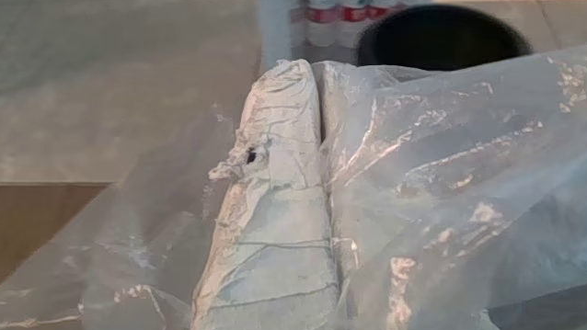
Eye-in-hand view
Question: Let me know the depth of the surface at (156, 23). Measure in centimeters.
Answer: about 134.7 cm

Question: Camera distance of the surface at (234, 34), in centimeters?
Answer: about 129.7 cm

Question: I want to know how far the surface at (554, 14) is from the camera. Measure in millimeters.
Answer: about 1286 mm

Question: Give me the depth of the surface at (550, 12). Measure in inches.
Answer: about 50.9 in

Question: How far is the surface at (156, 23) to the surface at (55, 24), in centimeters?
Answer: about 24.9 cm

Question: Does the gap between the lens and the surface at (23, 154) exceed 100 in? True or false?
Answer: false

